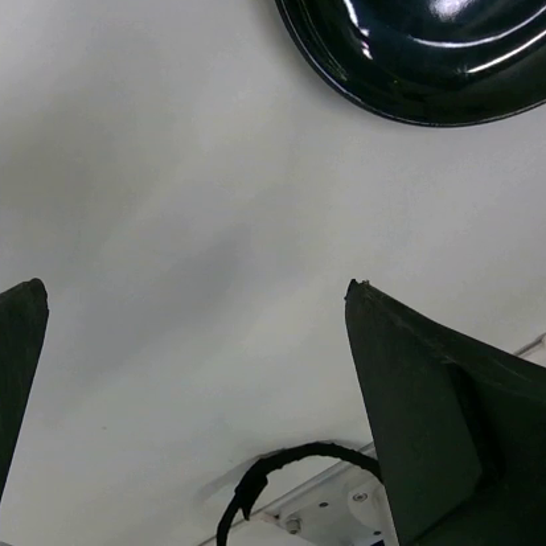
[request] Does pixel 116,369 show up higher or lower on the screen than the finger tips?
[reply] lower
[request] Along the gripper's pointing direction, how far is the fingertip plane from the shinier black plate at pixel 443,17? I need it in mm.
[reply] 100 millimetres
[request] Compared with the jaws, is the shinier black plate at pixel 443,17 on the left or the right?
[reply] right
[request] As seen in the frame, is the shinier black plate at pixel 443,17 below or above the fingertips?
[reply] above
